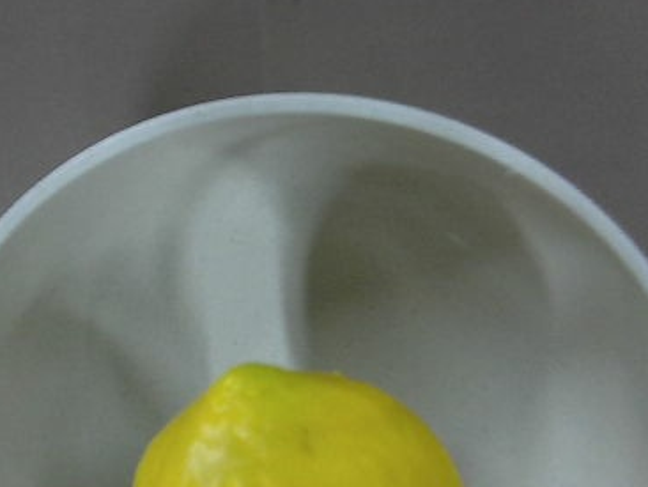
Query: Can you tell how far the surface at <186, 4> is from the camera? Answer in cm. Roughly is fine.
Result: That's 20 cm.
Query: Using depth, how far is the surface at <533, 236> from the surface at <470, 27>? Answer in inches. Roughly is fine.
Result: About 2 in apart.
